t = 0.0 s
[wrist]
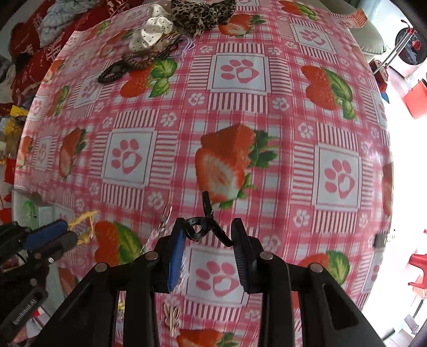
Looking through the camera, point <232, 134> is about 17.9 centimetres away.
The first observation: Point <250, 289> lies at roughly 6.6 centimetres from the camera.
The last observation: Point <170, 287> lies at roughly 6.6 centimetres from the camera.
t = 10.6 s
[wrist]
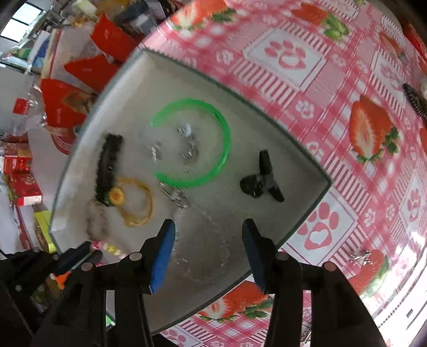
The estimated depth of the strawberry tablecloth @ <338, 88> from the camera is 12.9 centimetres.
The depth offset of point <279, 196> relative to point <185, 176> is -2.1 centimetres.
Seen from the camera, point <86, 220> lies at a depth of 17.8 centimetres.
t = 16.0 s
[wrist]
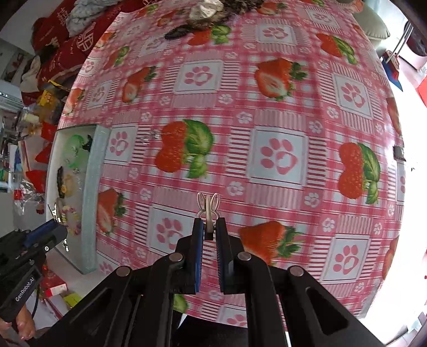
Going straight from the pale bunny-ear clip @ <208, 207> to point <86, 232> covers 26.5 centimetres.
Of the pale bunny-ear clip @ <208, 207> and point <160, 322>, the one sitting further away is the pale bunny-ear clip @ <208, 207>.
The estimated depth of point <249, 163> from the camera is 21.0 centimetres.
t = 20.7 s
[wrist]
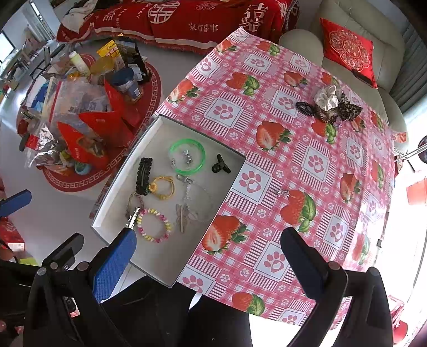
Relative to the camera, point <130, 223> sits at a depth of 30.5 centimetres.
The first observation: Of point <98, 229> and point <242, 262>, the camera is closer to point <242, 262>.
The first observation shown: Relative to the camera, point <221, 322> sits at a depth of 14.9 centimetres.
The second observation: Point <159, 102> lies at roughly 15.7 centimetres from the camera.
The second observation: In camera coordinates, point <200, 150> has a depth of 14.7 centimetres.
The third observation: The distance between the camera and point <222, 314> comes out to 18.7 centimetres.
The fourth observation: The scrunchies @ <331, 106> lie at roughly 39.3 centimetres from the camera.
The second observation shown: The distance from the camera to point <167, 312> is 15.4 centimetres.
